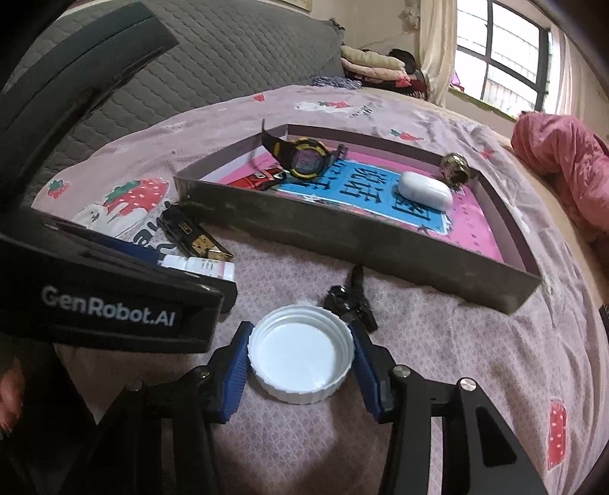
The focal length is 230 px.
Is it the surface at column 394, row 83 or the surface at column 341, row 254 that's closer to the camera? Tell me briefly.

Going with the surface at column 341, row 254.

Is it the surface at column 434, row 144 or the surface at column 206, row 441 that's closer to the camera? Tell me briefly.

Going with the surface at column 206, row 441.

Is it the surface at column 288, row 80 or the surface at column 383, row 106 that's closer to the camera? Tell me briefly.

Going with the surface at column 383, row 106.

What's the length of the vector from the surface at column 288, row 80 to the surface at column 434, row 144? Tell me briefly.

93.1 centimeters

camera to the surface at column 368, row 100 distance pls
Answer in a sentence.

The surface at column 368, row 100 sits about 62.1 centimeters away.

